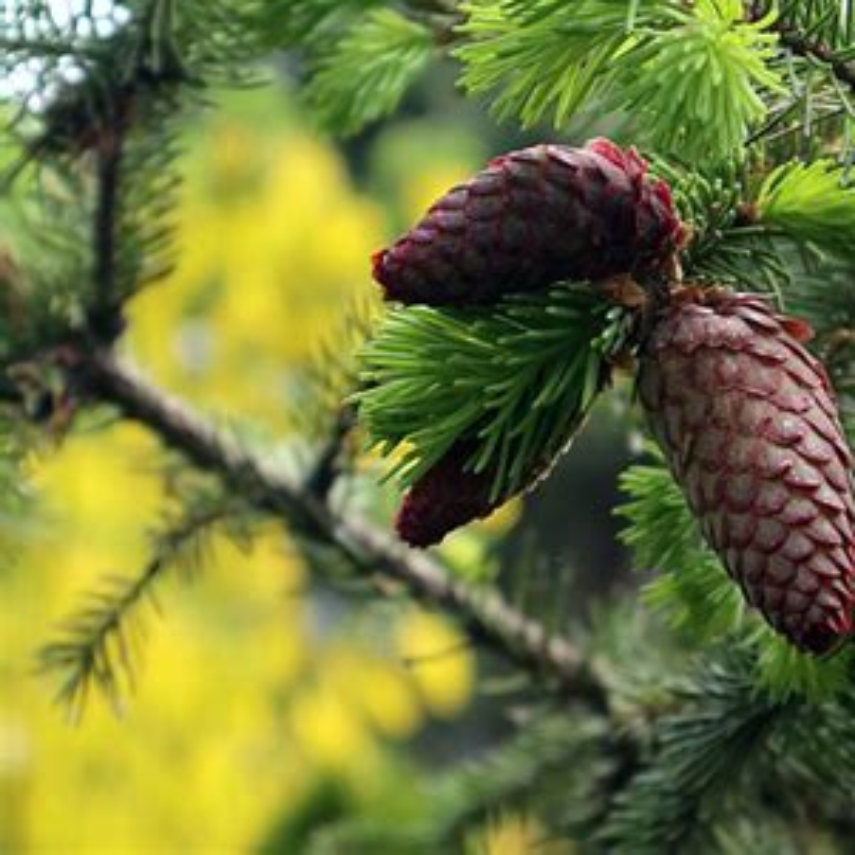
Depth to the pine cone @ [759, 455], please.
Looks like 431 mm.
Depth to the thin branch @ [347, 529], please.
Looks like 688 mm.
Tell me how long the pine cone @ [759, 455] is, end to end.
62 mm.
Can you estimate how wide the thin branch @ [347, 529] actually is?
I'd estimate 7 mm.
